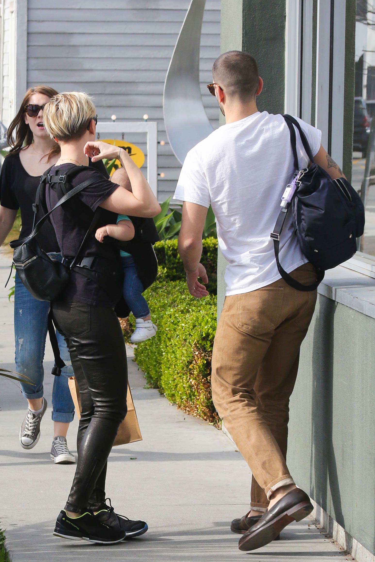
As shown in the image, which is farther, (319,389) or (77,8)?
(77,8)

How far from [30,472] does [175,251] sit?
7.70 metres

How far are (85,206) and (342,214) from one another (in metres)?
1.04

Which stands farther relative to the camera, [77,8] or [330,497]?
[77,8]

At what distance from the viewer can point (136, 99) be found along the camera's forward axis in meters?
24.2

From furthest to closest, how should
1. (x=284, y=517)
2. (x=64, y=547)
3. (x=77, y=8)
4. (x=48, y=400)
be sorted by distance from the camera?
(x=77, y=8), (x=48, y=400), (x=64, y=547), (x=284, y=517)

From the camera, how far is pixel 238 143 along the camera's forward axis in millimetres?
5778

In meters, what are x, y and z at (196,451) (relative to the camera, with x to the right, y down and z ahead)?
(0.06, 1.05, 9.08)

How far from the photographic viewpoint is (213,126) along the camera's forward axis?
24705 mm

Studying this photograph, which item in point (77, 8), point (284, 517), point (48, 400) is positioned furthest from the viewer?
point (77, 8)

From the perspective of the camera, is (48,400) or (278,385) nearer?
(278,385)

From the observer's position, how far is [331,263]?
227 inches

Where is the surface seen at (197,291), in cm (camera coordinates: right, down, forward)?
(4, 5, 655)

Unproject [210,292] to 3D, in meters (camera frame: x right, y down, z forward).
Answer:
(0.25, 0.12, 15.80)

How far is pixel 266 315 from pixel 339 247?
414mm

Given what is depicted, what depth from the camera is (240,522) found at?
6605mm

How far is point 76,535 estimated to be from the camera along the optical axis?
6.18 m

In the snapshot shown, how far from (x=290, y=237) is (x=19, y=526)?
2001 millimetres

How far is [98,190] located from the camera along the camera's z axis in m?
5.75

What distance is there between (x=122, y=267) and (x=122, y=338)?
0.97 feet

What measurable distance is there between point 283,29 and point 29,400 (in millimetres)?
2606

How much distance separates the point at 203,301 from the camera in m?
11.8

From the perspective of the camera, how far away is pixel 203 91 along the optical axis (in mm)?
24658
